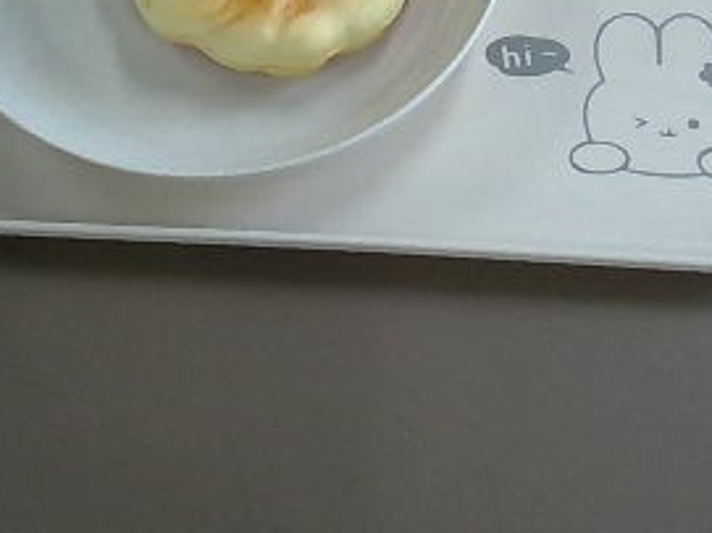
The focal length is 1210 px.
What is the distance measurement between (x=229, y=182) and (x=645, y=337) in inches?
5.56

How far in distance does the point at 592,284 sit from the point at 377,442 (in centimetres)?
8.5

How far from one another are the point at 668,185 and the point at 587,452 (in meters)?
0.094

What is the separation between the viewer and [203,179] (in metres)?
0.392

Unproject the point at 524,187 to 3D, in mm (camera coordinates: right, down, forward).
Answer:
(55, -26, 396)

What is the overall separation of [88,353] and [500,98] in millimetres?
159

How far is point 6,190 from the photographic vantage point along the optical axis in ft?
1.301

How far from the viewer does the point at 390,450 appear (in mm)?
365

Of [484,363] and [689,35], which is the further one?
[689,35]

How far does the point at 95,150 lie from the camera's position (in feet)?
1.247

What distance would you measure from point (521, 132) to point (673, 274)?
68mm

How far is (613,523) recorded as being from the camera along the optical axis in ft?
1.171

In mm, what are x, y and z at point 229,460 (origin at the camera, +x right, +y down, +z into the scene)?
(-38, 58, 365)

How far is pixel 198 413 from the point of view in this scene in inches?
14.56

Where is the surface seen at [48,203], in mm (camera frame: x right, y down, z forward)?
(-100, -21, 395)

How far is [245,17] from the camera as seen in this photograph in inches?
15.24

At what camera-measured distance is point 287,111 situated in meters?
0.402

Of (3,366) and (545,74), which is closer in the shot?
(3,366)

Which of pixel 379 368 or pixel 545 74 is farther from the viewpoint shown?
pixel 545 74

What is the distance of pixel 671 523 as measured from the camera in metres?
0.357

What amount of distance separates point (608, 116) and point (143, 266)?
161mm
